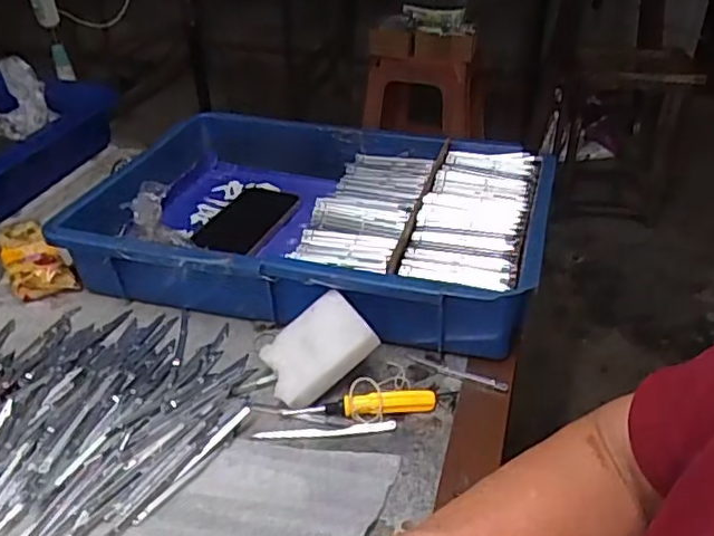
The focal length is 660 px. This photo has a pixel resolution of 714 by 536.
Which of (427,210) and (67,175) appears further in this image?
(67,175)

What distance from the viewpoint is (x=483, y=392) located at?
51.1 cm

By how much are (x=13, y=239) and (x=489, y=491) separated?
53.5 centimetres

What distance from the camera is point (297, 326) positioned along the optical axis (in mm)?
525

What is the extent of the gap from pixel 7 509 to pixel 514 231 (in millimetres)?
424

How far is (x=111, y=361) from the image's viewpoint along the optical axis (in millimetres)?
543

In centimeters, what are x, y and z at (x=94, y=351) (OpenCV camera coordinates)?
(-21.8, 6.9, 56.4)

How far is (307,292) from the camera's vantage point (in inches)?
21.25

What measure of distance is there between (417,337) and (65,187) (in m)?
0.497

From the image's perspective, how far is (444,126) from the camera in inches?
78.33

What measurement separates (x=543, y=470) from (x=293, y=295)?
0.270m

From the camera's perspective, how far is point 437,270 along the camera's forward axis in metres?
0.540

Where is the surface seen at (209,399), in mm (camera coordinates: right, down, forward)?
(-110, 98, 502)

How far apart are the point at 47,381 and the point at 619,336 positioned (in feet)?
3.989

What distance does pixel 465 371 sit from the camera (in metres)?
0.528

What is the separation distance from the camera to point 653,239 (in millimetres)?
1646

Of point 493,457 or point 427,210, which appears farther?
point 427,210

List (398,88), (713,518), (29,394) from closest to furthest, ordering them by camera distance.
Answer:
(713,518), (29,394), (398,88)

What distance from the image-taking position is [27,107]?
2.506 feet

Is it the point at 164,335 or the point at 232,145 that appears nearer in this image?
the point at 164,335

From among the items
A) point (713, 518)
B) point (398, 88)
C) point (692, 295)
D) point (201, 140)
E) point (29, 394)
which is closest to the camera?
point (713, 518)

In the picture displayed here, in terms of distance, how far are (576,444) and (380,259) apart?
275mm

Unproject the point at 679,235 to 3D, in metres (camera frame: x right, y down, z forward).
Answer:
(0.835, -0.085, 1.662)
